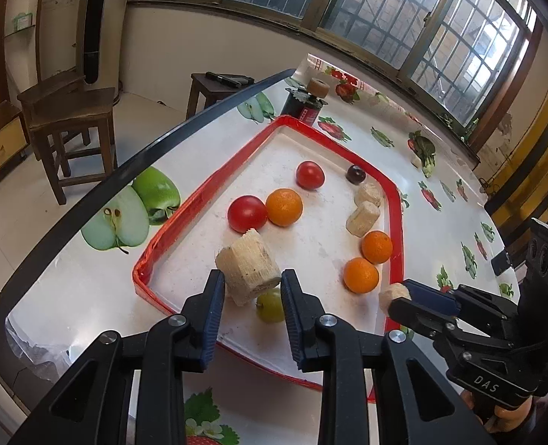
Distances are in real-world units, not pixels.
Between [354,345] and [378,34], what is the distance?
1.681 m

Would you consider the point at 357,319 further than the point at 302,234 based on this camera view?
No

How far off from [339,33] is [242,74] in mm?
701

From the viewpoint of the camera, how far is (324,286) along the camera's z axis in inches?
7.96

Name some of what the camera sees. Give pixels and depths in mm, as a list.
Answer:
- red-rimmed white tray (203, 191): 178 mm
- dark plum (355, 175): 313 mm
- green grape (271, 305): 150 mm
- cork lid (318, 88): 307 mm

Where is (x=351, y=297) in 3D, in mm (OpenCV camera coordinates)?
(74, 71, 206)

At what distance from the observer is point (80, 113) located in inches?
22.84

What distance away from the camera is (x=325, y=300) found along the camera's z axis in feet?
0.636

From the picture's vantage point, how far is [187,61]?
1.255 meters

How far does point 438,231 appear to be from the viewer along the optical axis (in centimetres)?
36.7

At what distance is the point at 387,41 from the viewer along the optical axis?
102.1 cm

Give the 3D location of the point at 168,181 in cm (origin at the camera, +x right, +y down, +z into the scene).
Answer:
(-9.3, -3.6, 18.9)

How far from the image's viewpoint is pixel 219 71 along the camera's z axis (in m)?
1.282

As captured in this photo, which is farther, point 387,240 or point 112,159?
point 112,159

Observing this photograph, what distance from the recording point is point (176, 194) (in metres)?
0.192

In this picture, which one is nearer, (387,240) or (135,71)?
(387,240)

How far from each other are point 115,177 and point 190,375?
0.174 m

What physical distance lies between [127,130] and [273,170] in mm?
1504
